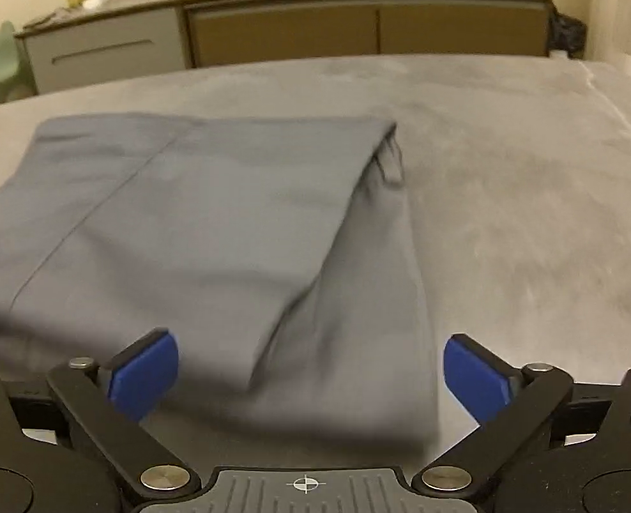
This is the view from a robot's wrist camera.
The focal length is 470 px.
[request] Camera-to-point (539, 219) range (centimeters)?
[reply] 30.3
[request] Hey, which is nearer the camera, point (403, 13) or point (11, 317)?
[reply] point (11, 317)
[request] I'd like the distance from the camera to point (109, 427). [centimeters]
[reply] 7.0
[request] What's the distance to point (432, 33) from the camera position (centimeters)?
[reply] 132.6
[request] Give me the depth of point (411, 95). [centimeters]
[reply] 47.9
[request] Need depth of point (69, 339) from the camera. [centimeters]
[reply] 18.8
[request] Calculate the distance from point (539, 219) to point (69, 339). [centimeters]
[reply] 29.2
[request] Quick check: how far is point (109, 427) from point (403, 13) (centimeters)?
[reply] 146.4
